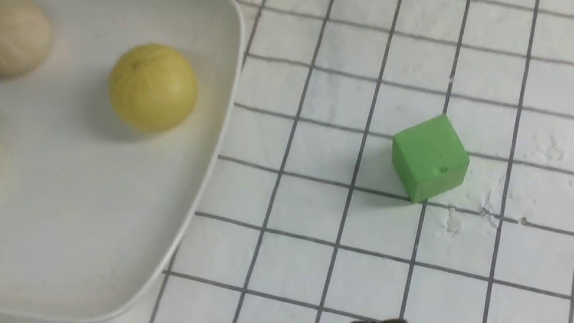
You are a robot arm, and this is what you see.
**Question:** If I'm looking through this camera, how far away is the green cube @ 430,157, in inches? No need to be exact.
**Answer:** It's roughly 13 in from the lens.

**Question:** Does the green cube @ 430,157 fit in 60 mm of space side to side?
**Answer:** yes

